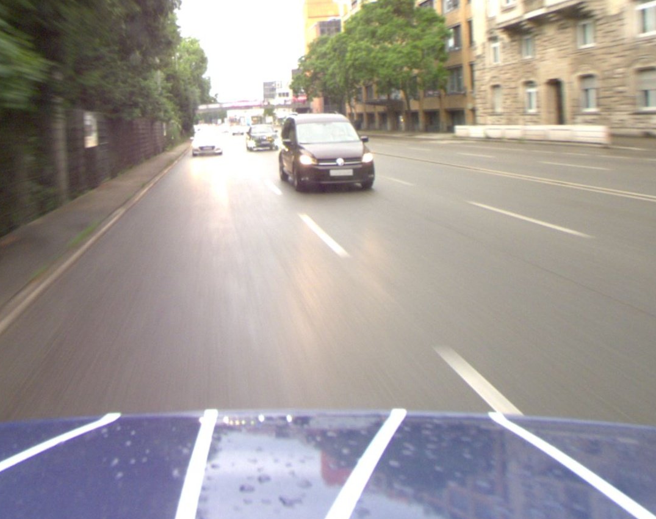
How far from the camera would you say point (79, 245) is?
720 cm

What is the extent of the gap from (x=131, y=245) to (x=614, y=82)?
2823 centimetres

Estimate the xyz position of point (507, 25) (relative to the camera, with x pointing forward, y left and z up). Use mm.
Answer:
(35524, -10973, 14595)

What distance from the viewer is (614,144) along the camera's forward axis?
86.1 ft

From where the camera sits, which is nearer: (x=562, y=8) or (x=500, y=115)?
(x=562, y=8)

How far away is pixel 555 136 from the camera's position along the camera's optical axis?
29.7m

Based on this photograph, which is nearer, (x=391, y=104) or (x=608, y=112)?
(x=608, y=112)

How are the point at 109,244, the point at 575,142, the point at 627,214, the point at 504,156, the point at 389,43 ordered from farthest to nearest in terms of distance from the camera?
the point at 389,43 → the point at 575,142 → the point at 504,156 → the point at 627,214 → the point at 109,244

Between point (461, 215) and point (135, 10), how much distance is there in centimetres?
1454

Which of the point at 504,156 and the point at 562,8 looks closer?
the point at 504,156

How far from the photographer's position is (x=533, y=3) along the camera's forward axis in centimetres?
3245

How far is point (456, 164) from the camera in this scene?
1907 centimetres

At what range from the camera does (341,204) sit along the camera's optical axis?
11.3m

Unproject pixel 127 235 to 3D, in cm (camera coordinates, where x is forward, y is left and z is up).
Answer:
(856, 324, 33)

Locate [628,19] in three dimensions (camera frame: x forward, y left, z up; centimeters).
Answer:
(2743, -1362, 1122)

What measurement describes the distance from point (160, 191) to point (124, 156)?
157 inches

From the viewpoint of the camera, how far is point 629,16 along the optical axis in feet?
89.6

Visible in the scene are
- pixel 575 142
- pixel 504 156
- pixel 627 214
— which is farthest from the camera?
pixel 575 142

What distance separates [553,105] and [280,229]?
99.3ft

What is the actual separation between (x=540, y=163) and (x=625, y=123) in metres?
12.7

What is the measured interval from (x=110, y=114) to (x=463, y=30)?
4584 centimetres

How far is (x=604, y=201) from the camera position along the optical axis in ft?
37.2

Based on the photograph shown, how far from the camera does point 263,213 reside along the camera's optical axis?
1057 cm
